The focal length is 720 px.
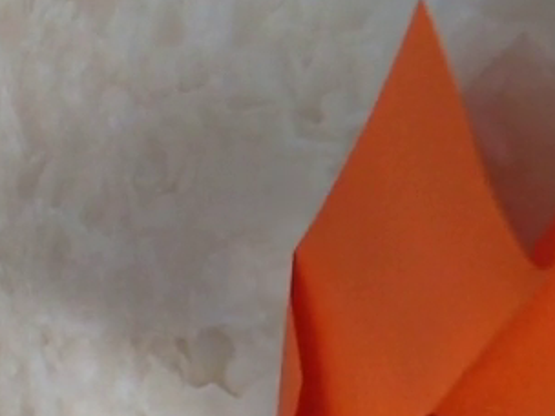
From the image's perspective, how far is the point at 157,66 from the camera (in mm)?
332

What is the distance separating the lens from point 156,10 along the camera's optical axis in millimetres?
335

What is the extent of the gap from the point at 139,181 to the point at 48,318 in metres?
0.118

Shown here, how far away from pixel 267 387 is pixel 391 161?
0.103 m

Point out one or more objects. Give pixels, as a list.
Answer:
- plane (428,345)

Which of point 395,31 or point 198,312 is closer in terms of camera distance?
point 395,31

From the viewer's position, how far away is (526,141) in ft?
0.679

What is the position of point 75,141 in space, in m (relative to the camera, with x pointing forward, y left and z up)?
(0.385, 0.110, 0.037)

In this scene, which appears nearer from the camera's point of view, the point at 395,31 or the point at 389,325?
the point at 389,325

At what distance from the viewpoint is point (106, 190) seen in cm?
36.0

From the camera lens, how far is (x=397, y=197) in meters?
0.214

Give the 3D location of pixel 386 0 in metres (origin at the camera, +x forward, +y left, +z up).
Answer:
(0.243, -0.033, 0.066)

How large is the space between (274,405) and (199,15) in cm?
16.5

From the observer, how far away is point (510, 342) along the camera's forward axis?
0.672 ft

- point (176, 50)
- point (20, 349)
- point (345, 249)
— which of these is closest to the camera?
point (345, 249)

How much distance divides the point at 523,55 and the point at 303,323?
103mm

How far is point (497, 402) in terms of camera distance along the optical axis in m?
0.206

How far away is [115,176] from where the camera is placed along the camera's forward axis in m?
0.354
